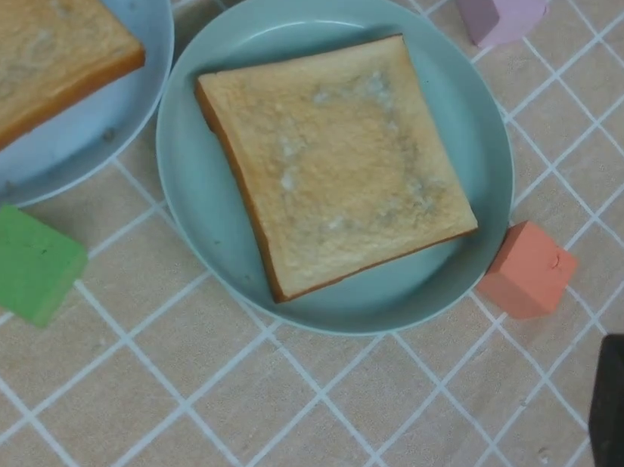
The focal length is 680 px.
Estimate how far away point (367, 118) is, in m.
0.353
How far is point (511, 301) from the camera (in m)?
0.354
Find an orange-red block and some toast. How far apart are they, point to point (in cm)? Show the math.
Orange-red block: pixel (523, 283), depth ~ 34.0 cm
Toast: pixel (318, 119), depth ~ 34.3 cm
Difference across the image ~ 13.2 cm
Depth difference = 34.3 - 34.0 = 0.3 cm
Total distance = sqrt(difference across the image**2 + depth difference**2) = sqrt(13.2**2 + 0.3**2) = 13.2 cm
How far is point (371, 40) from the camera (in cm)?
38.4
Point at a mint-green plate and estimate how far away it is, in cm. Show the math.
Location: (302, 20)
Edge pixels: (208, 24), (462, 295)
Apparent size = sqrt((462 - 208)**2 + (295 - 24)**2) = 371 px
Real size ~ 18.5 cm
Depth = focal length * real size / apparent size = 680 * 18.5 / 371 = 33.9 cm
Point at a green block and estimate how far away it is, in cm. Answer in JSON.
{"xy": [23, 262], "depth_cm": 27.0}
